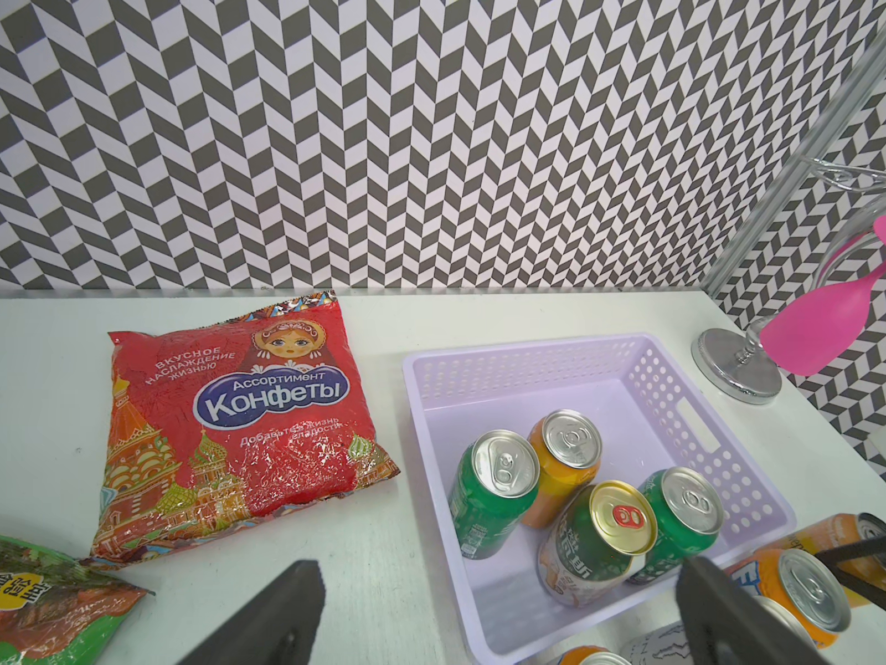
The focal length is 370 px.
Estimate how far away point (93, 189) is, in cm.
38.5
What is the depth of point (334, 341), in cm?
41.9
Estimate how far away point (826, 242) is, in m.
0.669
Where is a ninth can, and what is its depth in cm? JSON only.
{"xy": [603, 530], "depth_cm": 28.0}
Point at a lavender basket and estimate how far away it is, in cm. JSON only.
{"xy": [474, 391], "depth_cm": 45.7}
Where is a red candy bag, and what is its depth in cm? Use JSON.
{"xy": [241, 437], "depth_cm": 31.5}
